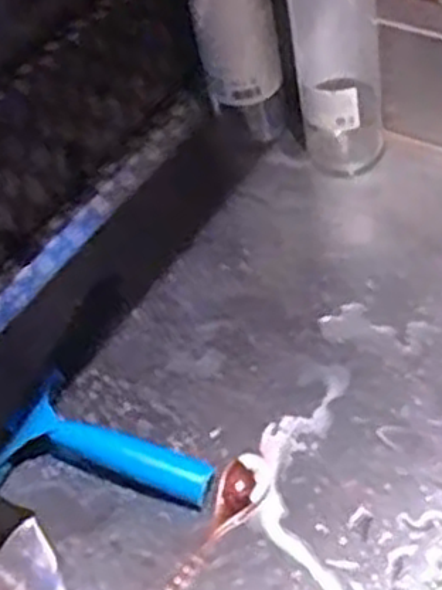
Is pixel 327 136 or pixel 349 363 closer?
pixel 349 363

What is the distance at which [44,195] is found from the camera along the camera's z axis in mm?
752

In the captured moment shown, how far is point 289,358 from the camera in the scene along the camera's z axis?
679mm

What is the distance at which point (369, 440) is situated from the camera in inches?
24.46

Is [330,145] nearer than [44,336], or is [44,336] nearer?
[44,336]

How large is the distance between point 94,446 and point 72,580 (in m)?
0.08

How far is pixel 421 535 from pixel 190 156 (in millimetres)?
388

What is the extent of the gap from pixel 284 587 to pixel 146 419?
0.15 metres

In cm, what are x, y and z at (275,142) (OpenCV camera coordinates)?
(4.7, -13.2, 81.3)

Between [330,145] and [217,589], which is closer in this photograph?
[217,589]

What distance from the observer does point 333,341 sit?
68.3cm

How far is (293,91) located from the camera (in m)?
0.78

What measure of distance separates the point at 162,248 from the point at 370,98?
0.687ft

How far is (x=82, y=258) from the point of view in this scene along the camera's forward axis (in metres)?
0.76

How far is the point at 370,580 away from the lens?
559 mm

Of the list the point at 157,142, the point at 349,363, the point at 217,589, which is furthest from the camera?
the point at 157,142

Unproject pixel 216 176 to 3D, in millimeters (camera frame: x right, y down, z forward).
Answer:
(-4, -101, 808)

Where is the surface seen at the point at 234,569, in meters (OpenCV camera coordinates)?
(0.009, 0.162, 0.581)

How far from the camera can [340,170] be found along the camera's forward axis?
78.8 centimetres

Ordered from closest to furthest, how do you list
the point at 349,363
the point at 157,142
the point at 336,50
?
1. the point at 349,363
2. the point at 336,50
3. the point at 157,142

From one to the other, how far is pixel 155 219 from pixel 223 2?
0.616ft

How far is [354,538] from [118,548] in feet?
0.48

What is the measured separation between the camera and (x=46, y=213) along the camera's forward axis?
0.76m
